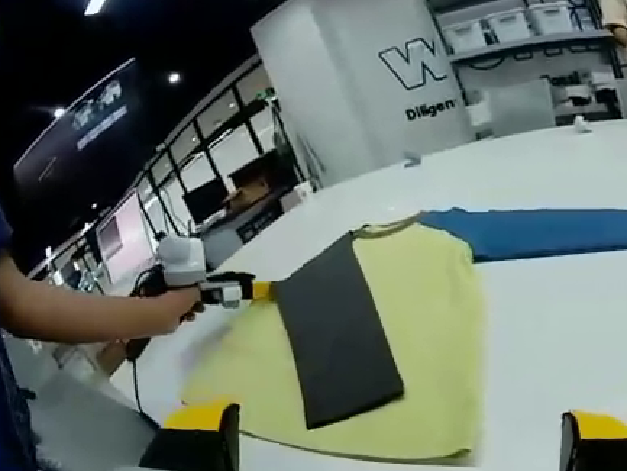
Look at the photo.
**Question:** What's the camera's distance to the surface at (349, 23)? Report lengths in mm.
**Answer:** 2487

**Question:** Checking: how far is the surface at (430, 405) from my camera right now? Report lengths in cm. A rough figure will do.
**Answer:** 18

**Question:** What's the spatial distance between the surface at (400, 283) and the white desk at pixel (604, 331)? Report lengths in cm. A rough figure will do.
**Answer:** 24

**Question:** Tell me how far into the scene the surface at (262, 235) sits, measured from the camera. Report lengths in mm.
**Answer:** 1082

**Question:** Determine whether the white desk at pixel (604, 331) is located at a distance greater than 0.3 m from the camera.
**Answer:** Nope.

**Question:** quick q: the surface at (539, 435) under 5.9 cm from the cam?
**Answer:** Nope.

